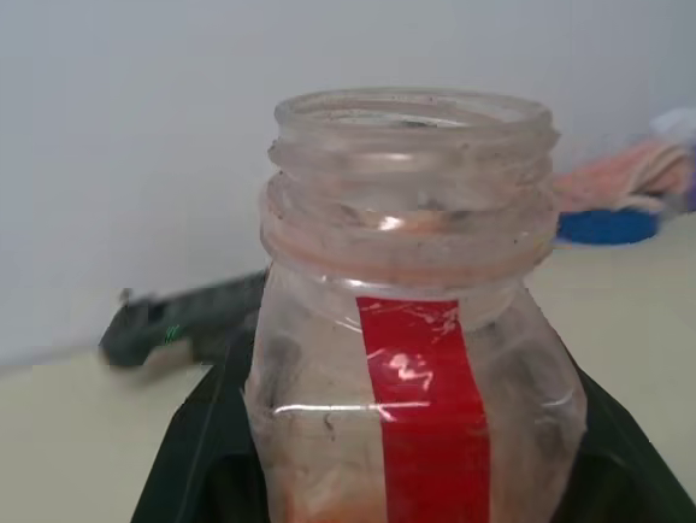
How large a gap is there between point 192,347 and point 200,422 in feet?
1.43

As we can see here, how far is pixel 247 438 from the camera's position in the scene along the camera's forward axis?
6.0cm

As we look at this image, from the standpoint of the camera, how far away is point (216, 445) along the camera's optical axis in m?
0.06

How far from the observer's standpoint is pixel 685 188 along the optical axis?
22.65 inches

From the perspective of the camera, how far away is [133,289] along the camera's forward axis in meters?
0.52

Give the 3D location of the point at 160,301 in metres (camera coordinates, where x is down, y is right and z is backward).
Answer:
(0.040, -0.187, -0.471)

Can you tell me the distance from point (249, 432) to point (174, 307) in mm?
422

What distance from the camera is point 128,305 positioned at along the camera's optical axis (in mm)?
461

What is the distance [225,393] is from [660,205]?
576mm

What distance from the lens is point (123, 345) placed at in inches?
16.11

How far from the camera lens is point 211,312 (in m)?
0.44

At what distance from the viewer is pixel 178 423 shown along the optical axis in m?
0.06

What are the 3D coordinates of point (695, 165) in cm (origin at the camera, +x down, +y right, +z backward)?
(-12.1, 43.7, -60.0)

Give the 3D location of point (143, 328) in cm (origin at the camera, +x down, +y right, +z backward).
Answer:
(6.0, -18.2, -41.9)

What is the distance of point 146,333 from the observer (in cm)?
41.8
